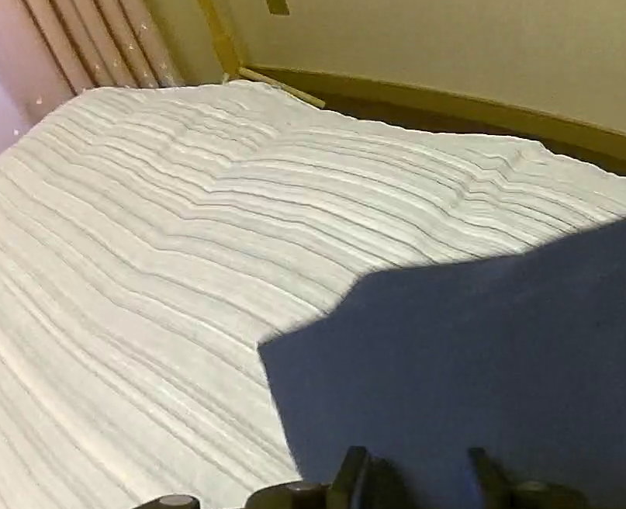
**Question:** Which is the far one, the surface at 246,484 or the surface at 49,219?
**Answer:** The surface at 49,219

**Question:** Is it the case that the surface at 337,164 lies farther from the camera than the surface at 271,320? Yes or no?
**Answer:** Yes

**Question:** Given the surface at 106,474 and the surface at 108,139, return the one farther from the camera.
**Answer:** The surface at 108,139

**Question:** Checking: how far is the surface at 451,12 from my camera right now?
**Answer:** About 1.221 metres

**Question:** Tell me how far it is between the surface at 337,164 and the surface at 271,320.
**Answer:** About 0.173 metres

